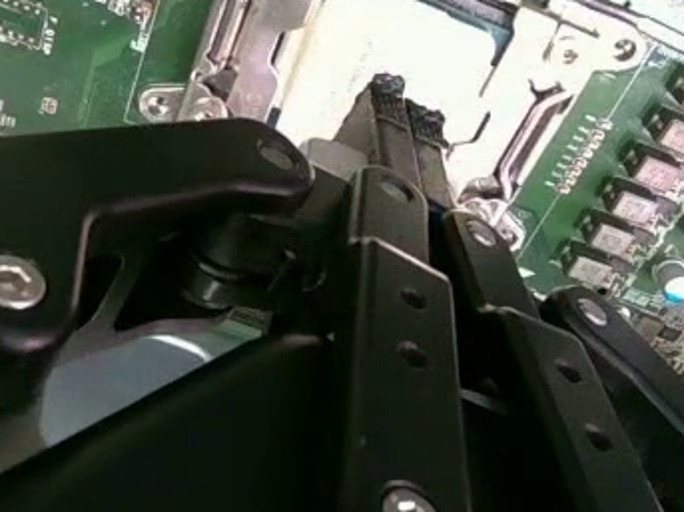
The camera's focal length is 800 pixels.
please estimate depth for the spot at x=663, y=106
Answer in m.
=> 0.183 m
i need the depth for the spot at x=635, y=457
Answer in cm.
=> 8.5 cm
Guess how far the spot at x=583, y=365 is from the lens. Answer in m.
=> 0.098 m
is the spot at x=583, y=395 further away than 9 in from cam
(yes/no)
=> No
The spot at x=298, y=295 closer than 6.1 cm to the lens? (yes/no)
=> No
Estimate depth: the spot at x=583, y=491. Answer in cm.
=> 7.6 cm
